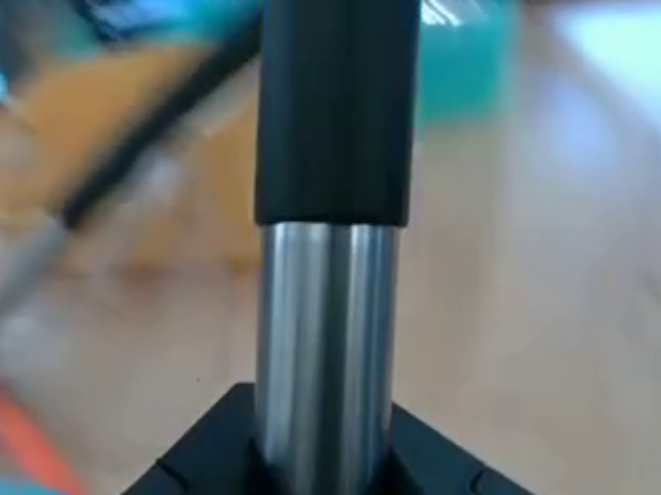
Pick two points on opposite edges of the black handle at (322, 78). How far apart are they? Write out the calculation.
Real size ≈ 1.8 cm
Edges: (261, 76), (413, 83)
Apparent size = √((413 − 261)² + (83 − 76)²) = 152 px
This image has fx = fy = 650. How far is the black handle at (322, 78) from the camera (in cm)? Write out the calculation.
Distance = focal length × real size ÷ apparent size = 650 × 1.8 ÷ 152 = 7.7 cm
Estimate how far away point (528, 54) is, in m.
0.44
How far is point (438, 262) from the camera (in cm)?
30.4
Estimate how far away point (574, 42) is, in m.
0.43
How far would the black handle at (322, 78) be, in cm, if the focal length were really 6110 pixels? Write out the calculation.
Distance = focal length × real size ÷ apparent size = 6110 × 1.8 ÷ 152 = 72.4 cm
